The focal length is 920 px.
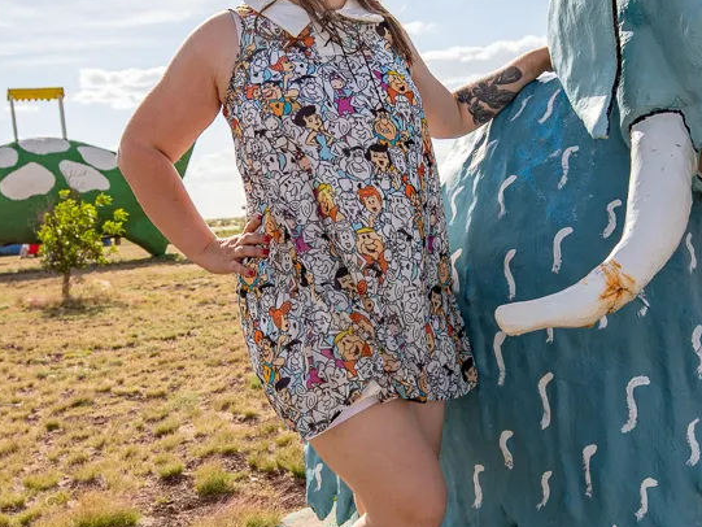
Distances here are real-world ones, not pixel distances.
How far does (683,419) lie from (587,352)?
0.84ft

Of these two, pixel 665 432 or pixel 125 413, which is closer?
pixel 665 432

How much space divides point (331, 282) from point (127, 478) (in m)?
3.35

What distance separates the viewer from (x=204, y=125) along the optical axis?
201 centimetres

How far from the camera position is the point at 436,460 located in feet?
6.46

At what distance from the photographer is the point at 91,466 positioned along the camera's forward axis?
5108 mm

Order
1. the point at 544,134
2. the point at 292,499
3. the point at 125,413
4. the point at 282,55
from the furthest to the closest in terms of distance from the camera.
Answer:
the point at 125,413 > the point at 292,499 > the point at 544,134 > the point at 282,55

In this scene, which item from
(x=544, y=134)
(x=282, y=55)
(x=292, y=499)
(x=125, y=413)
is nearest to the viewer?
(x=282, y=55)

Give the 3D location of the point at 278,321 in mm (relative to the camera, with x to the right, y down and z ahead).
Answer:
(-150, 123, 1927)

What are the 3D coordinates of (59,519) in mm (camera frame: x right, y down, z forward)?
(-1326, 1172, 4183)

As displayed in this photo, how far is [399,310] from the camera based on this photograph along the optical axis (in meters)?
1.93

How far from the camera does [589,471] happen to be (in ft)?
6.64

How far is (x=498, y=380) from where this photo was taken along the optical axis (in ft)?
7.16

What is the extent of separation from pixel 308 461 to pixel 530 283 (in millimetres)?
1061

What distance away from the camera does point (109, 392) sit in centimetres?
714

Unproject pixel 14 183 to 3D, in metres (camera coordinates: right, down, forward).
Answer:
(-6.51, -1.52, 18.30)

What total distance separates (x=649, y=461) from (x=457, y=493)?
20.9 inches

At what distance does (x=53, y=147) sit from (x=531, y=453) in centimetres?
1847

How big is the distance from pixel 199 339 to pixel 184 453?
410 centimetres

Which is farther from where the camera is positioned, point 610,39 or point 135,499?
point 135,499

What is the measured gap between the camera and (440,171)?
9.04ft

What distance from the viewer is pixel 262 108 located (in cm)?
188

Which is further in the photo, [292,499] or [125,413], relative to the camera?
[125,413]
